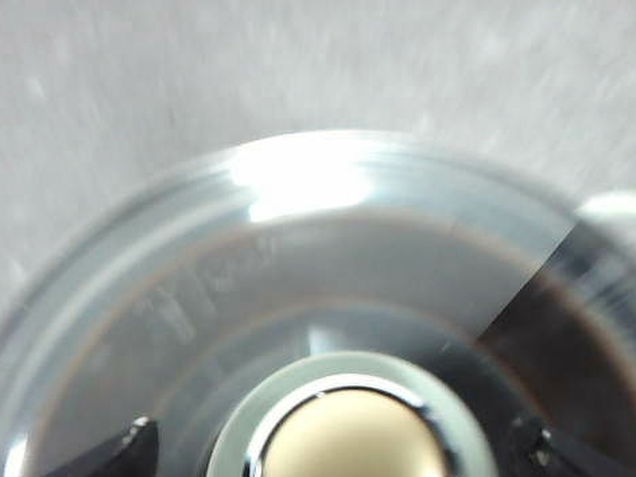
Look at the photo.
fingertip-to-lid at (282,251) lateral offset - Left by 21 mm.
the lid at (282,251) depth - 233 mm.
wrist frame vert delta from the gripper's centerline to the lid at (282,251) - Up by 12 mm.
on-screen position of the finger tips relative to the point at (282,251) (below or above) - Below.
